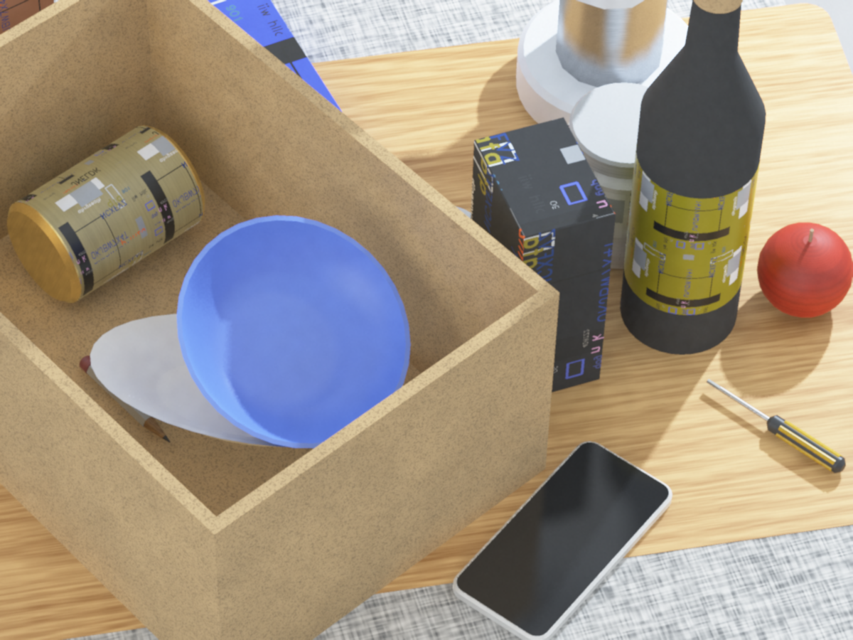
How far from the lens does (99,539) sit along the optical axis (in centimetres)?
184.7

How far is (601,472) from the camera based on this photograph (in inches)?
76.22

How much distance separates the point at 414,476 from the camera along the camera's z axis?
182.8 cm

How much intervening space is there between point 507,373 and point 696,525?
17.6cm

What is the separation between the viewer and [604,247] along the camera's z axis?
189.1 cm

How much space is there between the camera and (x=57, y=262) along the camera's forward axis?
1.978 metres

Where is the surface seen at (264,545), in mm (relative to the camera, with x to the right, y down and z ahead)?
(-91, 126, 1750)

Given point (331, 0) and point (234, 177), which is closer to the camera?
point (234, 177)

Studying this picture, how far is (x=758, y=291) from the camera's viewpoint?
2.043 m

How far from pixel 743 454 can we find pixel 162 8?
46.5 centimetres

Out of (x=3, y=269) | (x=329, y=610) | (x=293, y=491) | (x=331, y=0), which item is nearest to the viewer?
(x=293, y=491)

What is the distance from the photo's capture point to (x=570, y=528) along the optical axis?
190.9cm

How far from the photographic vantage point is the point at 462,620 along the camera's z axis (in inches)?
73.81

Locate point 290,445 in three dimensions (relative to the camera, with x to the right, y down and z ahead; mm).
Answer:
(-80, 73, 1832)

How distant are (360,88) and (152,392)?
34.1cm

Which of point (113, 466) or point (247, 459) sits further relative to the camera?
point (247, 459)

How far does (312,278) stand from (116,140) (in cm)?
20.4
